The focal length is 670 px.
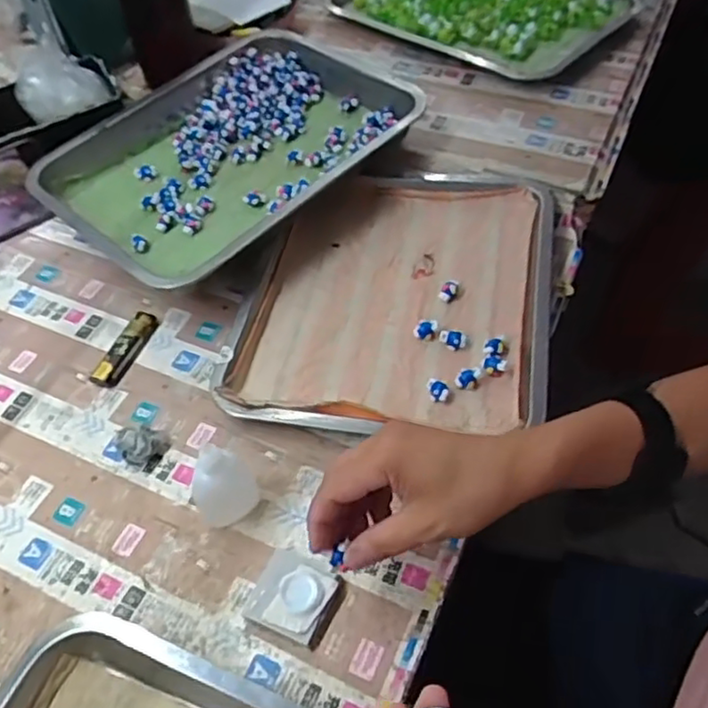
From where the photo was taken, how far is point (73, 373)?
57.3 centimetres

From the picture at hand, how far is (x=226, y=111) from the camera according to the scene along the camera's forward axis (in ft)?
2.337

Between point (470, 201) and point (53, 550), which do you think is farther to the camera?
point (470, 201)

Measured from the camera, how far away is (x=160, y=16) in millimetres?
728

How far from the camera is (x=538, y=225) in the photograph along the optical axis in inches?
24.52

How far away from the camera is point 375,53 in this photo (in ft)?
2.520

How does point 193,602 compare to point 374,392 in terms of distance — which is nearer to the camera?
point 193,602

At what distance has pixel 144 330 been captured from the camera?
59.3 centimetres

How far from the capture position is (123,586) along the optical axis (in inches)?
17.90

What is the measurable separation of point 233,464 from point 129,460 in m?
0.114

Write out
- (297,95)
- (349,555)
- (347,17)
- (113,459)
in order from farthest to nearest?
(347,17) → (297,95) → (113,459) → (349,555)

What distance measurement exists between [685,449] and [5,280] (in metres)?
0.605

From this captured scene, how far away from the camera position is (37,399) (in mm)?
559

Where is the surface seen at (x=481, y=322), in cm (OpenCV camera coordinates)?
(10.7, -2.6, 56.3)

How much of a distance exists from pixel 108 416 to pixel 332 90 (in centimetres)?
41.2

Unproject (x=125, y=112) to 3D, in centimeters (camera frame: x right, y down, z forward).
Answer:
(-23.6, -24.8, 69.3)

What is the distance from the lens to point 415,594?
44.1cm

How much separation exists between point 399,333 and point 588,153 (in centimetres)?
27.0

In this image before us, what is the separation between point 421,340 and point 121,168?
375mm

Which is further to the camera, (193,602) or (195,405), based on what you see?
(195,405)

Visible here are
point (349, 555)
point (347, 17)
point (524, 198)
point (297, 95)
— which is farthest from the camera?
point (347, 17)

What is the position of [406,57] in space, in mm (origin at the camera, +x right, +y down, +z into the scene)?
(58, -331, 759)

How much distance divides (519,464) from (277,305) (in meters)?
0.299
